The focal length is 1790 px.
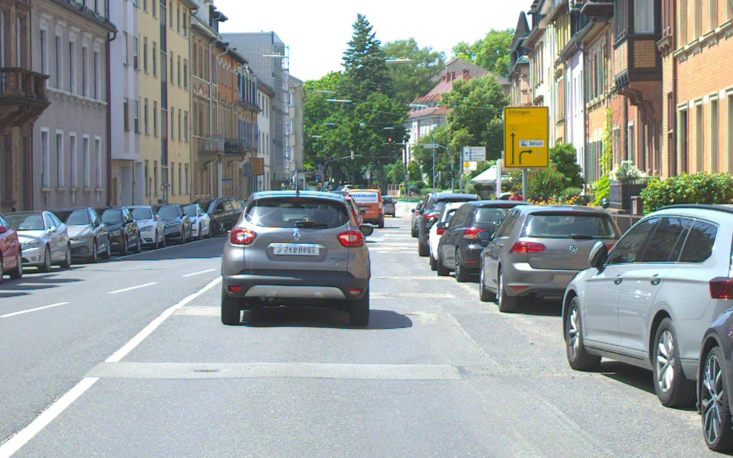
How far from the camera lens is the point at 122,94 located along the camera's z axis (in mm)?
70270

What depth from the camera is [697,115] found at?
43.7 metres

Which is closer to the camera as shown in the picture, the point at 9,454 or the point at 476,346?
the point at 9,454

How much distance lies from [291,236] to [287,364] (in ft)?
16.0

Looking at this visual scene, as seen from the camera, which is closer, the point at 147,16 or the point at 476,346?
the point at 476,346

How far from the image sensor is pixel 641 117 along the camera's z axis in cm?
5625

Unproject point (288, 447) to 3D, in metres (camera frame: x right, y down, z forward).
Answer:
(-0.46, 1.29, 10.57)

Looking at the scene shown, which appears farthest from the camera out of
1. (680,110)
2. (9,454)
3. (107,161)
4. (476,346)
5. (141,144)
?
(141,144)

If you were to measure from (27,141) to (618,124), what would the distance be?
2313 centimetres

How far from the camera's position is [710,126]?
136ft

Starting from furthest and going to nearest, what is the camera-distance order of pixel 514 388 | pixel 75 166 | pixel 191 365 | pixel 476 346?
pixel 75 166
pixel 476 346
pixel 191 365
pixel 514 388

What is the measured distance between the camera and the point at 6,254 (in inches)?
1299

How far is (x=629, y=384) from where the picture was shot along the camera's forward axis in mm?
14309

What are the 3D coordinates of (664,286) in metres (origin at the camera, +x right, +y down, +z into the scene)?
(2.21, 0.42, 13.36)

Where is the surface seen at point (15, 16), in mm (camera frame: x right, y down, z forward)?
(-10374, -6249, 52783)

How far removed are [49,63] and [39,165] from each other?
332 centimetres

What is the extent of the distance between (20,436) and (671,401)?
490cm

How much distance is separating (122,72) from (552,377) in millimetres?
56952

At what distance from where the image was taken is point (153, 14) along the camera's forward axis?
74856 millimetres

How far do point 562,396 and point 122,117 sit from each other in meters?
58.2

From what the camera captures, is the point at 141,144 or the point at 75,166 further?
the point at 141,144

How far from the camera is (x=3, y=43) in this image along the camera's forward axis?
51.9 metres

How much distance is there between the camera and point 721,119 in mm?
39930
